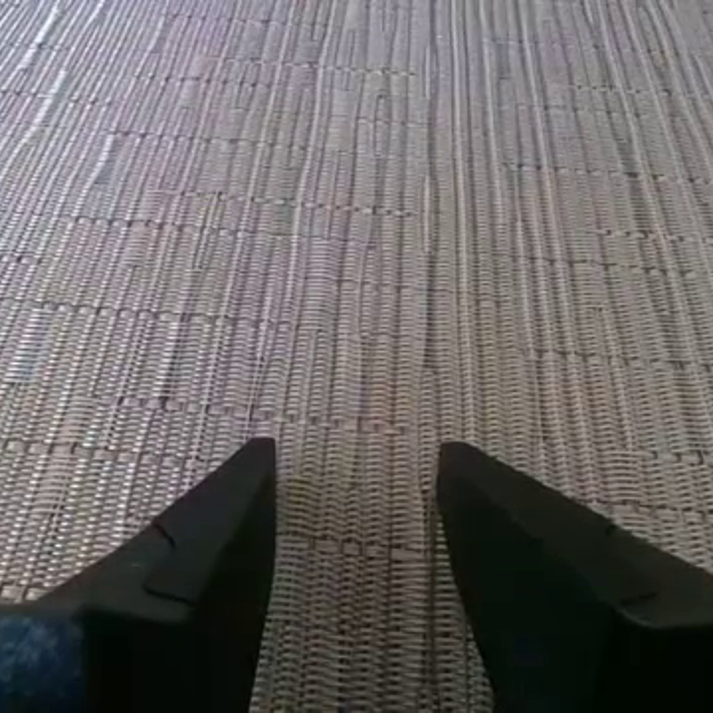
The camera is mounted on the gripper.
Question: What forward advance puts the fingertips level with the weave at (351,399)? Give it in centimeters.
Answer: The weave at (351,399) is 2.6 centimeters ahead.

